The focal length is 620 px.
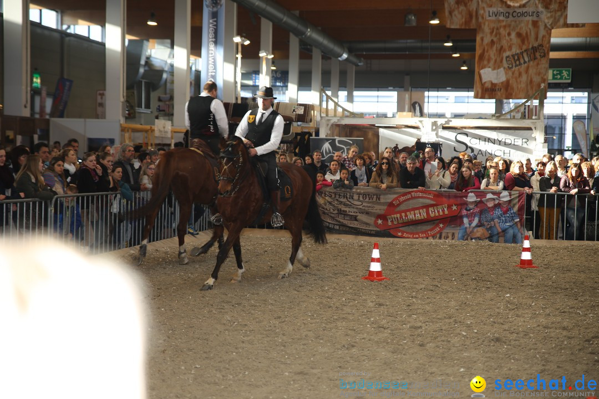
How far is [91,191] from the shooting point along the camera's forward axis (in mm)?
9414

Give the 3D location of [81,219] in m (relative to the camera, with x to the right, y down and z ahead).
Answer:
(-3.08, 0.29, 8.74)

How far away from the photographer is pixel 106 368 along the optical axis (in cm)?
452

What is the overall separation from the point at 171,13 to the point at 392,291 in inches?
901

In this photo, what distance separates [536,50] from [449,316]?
13744 mm

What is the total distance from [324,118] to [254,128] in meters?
12.0

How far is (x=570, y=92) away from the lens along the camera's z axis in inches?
1751

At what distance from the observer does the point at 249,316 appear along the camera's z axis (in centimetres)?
628

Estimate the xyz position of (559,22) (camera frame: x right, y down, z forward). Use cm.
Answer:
(724, -493, 1722)

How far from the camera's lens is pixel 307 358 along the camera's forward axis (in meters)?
4.90

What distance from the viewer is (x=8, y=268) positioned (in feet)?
23.8

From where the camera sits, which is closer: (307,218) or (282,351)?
(282,351)

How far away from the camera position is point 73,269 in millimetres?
8148

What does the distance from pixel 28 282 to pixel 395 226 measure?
730 cm

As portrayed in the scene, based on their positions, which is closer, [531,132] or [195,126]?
[195,126]

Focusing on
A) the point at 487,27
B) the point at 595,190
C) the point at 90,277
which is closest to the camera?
the point at 90,277

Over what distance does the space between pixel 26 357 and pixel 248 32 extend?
2952 centimetres

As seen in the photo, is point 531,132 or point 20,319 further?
point 531,132

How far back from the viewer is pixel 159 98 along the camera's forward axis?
35.2 m

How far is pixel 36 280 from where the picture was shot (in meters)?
7.45

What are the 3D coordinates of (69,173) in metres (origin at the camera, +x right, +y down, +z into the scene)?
(-3.67, -0.42, 9.90)

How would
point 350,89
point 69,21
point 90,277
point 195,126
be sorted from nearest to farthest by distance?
point 90,277 < point 195,126 < point 69,21 < point 350,89

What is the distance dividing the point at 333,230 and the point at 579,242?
4792 millimetres
